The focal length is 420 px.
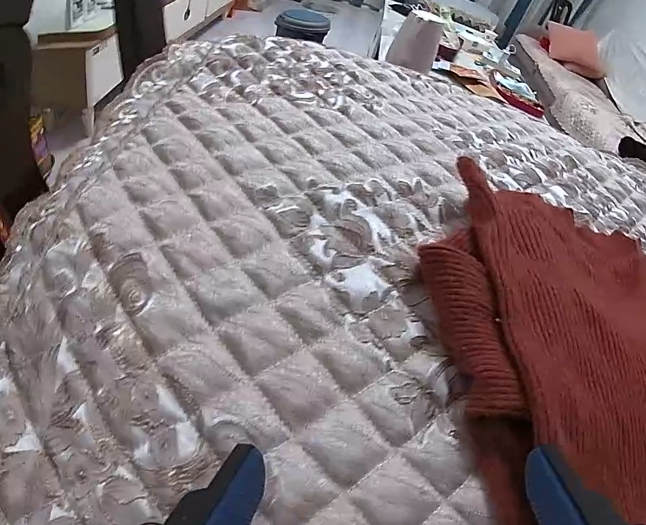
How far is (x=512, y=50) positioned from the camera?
2752 mm

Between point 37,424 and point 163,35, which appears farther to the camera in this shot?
point 163,35

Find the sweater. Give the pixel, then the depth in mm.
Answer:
[618, 330], 202 mm

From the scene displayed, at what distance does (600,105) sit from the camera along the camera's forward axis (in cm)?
201.0

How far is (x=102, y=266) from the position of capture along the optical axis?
18.4cm

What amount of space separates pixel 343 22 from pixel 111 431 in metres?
3.393

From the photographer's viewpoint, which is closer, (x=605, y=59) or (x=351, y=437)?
(x=351, y=437)

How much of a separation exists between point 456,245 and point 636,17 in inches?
149.94

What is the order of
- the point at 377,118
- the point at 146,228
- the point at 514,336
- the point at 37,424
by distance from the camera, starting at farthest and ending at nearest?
the point at 377,118, the point at 146,228, the point at 514,336, the point at 37,424

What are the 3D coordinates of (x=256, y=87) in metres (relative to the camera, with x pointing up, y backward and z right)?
(0.145, -0.327, -0.058)

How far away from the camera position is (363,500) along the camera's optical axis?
0.451ft

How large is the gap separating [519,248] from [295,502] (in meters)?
0.178

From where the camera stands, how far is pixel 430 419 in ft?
0.544

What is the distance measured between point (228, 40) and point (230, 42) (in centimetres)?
1.0

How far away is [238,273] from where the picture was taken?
198 millimetres

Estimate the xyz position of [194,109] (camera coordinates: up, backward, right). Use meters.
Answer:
(0.115, -0.289, -0.097)

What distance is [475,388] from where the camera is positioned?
0.547 ft

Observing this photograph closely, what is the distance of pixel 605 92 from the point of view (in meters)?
2.410
